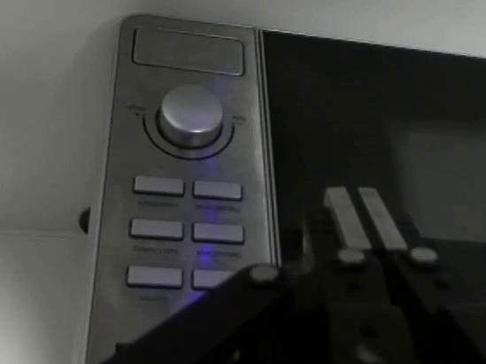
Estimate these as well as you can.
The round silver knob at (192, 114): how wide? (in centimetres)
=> Probably around 3 cm.
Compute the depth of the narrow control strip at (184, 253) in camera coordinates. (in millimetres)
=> Roughly 258 mm from the viewpoint.
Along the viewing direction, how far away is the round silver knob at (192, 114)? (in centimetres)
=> Looks like 29 cm.
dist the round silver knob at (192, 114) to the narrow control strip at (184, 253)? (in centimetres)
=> Best guess: 7 cm.
